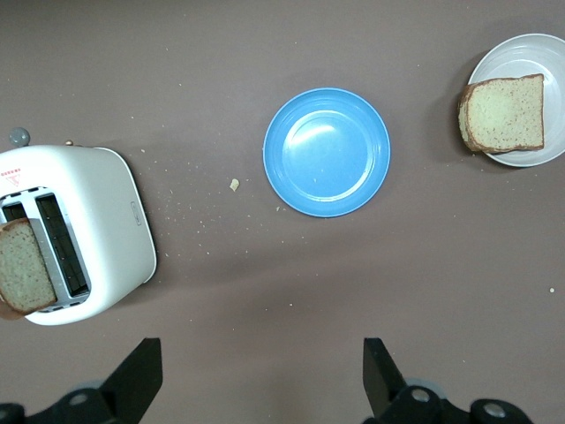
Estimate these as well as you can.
If horizontal pixel positions are counted from the image's left edge, is the toaster's value larger or smaller than the gripper's? -> smaller
In the camera view, is neither 'the gripper is right of the toaster' nor 'the toaster is left of the gripper' false? -> yes
